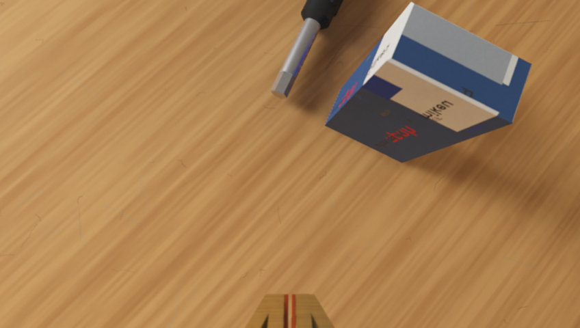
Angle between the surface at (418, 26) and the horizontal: 0 deg
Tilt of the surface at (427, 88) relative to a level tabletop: 90 deg
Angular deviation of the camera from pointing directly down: 12 deg
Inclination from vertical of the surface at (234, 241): 90 deg
